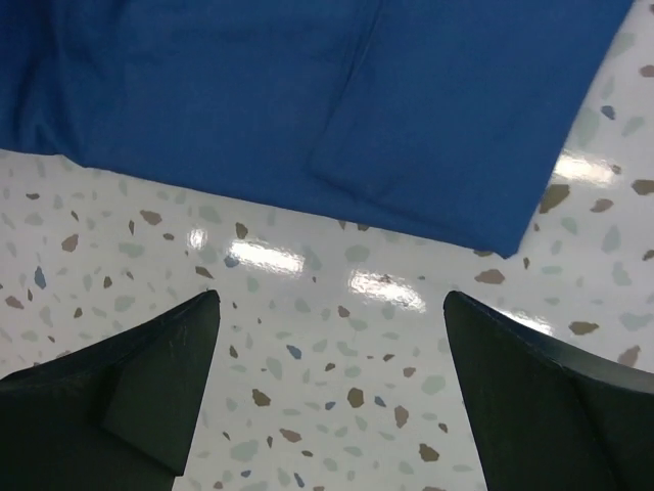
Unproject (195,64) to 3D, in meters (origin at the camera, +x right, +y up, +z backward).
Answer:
(-0.105, 0.140, -0.299)

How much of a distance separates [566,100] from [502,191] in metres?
0.065

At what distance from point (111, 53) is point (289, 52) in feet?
0.468

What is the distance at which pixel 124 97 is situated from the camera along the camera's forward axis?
1.025ft

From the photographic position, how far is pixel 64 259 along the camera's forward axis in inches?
14.28

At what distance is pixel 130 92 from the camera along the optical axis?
0.311 m

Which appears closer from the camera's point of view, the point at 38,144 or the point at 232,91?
the point at 232,91

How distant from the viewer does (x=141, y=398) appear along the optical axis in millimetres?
89

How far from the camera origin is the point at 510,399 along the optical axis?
0.309 feet

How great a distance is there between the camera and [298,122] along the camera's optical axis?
0.294 meters

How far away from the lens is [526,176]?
26.0 cm

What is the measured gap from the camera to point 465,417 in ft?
1.066

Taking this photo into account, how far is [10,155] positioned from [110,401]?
383mm

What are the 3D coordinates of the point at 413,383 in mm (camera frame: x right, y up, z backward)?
(64, -107, -327)

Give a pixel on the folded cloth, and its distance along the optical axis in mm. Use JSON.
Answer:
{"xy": [409, 114], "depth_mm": 263}

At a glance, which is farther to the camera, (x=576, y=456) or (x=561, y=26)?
(x=561, y=26)

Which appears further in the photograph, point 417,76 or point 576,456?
point 417,76

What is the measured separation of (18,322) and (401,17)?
0.433 meters
